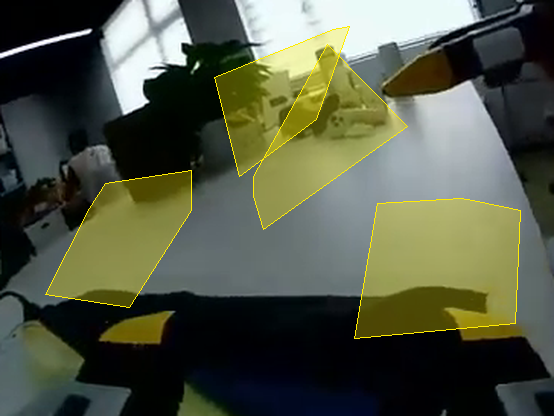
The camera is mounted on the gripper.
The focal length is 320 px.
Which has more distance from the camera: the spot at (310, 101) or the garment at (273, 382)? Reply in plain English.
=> The spot at (310, 101) is more distant.
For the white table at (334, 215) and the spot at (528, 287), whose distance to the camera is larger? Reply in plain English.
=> I'd go with the white table at (334, 215).
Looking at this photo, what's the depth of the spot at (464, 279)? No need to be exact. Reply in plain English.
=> The camera is 0.18m from the spot at (464, 279).
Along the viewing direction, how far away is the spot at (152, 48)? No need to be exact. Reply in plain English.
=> Roughly 3.11m.
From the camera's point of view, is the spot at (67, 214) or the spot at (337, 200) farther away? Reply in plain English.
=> It would be the spot at (67, 214).
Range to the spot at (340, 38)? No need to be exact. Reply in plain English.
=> The spot at (340, 38) sits about 2.08m away.
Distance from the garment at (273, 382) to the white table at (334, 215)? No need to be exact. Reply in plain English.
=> They're about 0.22m apart.
